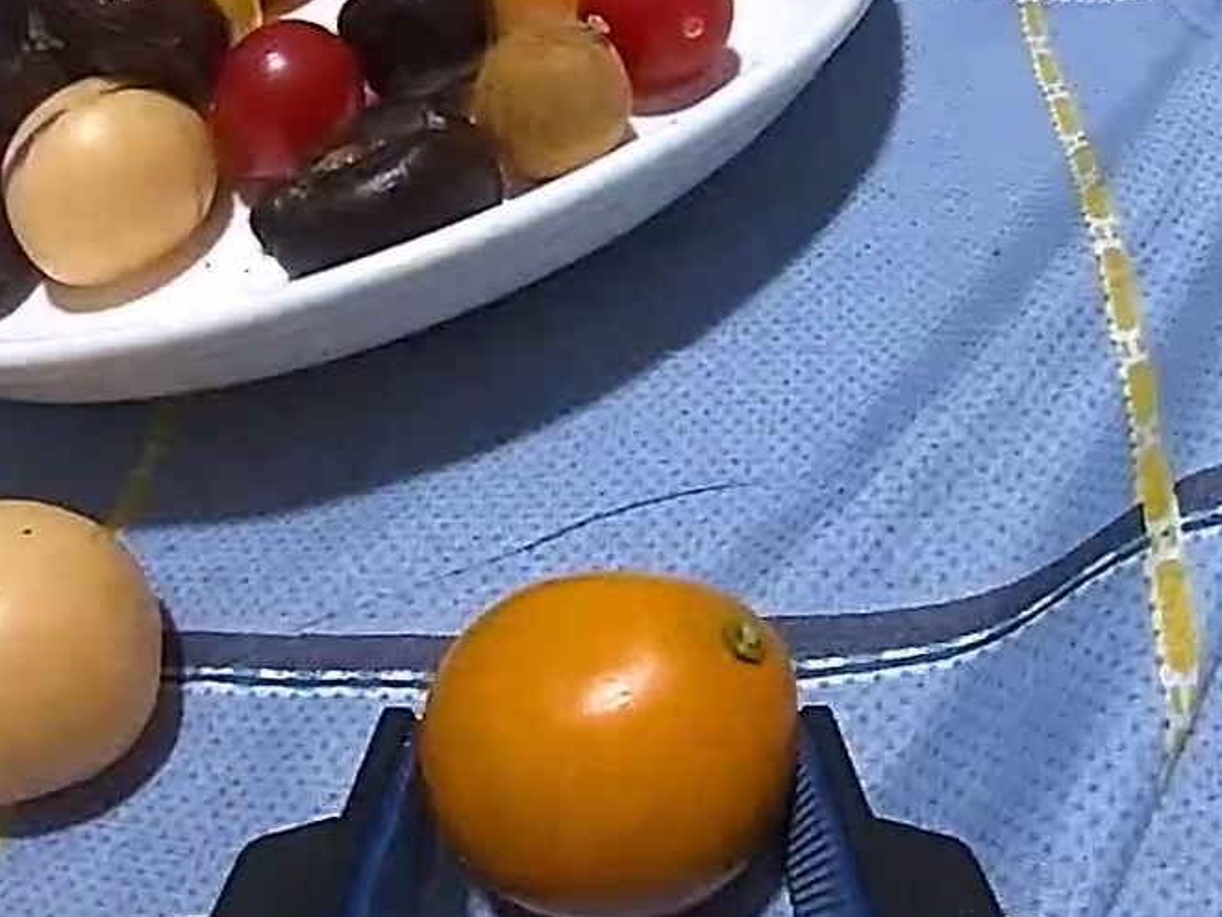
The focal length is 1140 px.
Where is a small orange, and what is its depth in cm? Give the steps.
Position in the image: (608, 732)
Edges: (421, 747), (793, 747)
Apparent size = 793 - 421 = 372 px
Physical size ≈ 3.6 cm
Depth = focal length × physical size / apparent size = 1140 × 3.6 / 372 = 11.0 cm
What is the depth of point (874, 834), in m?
0.095
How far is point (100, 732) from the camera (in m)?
0.133
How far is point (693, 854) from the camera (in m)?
0.102
